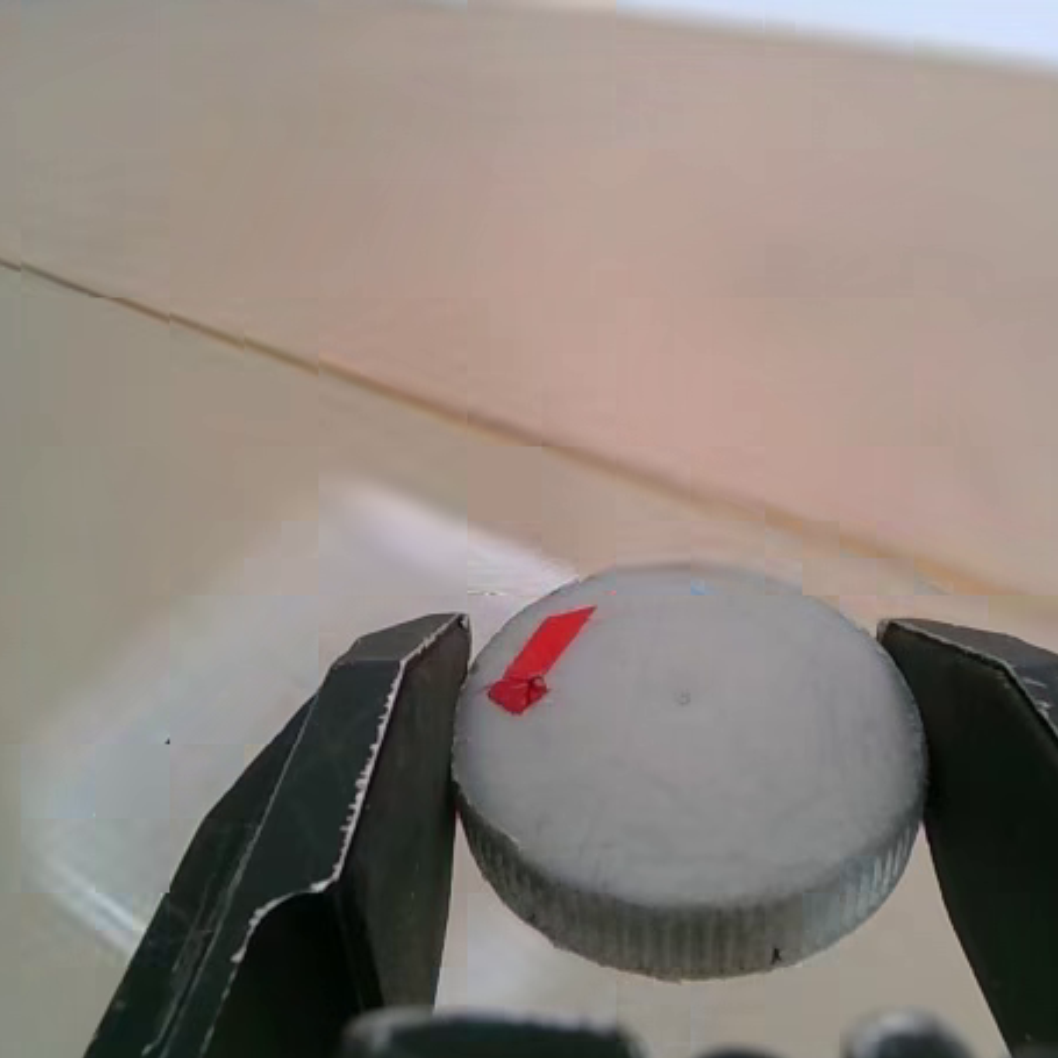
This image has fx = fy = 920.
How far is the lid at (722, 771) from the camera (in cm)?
8.6
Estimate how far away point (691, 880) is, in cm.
7.4
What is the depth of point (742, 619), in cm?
10.0
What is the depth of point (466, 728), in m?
0.090
